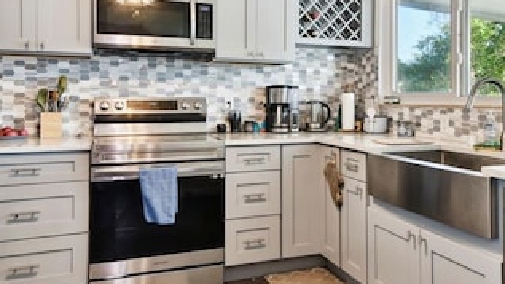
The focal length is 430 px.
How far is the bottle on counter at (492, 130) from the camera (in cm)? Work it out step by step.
Endpoints: (491, 112), (491, 146)
Actual size ≈ 18.7 cm
Size in pixels = 146 - 112 = 34 px
Depth = focal length · actual size / size in pixels = 430 · 18.7 / 34 = 236.5 cm
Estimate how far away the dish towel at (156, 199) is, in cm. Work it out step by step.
Endpoints: (157, 166), (160, 225)
Actual size ≈ 34.1 cm
Size in pixels = √((160 - 157)² + (225 - 166)²) = 59 px
Depth = focal length · actual size / size in pixels = 430 · 34.1 / 59 = 248.5 cm
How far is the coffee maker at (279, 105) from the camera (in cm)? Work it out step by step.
Endpoints: (281, 84), (281, 132)
Actual size ≈ 37.5 cm
Size in pixels = 132 - 84 = 48 px
Depth = focal length · actual size / size in pixels = 430 · 37.5 / 48 = 335.9 cm
